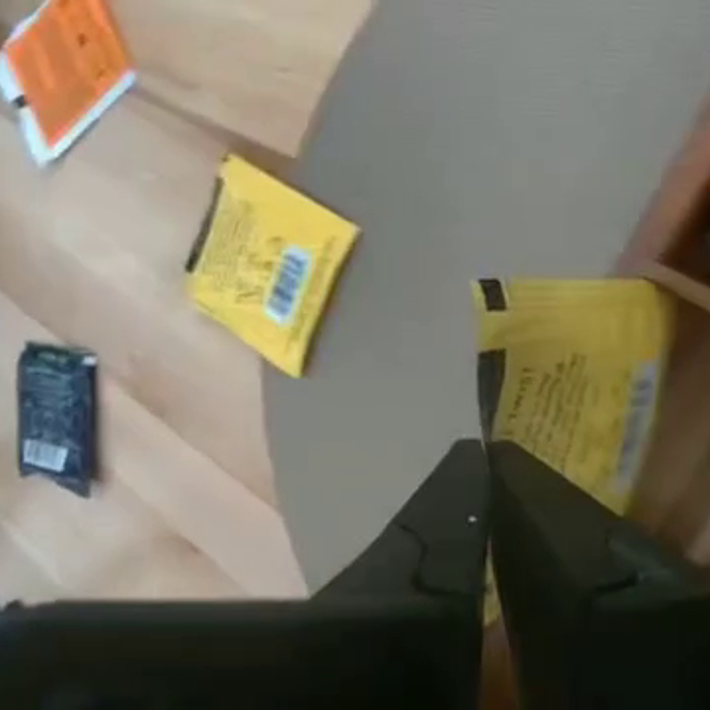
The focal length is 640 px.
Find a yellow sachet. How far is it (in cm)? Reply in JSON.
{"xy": [279, 243], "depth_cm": 24.6}
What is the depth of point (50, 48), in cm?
30.6
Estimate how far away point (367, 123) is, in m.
0.228
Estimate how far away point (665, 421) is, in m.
0.183
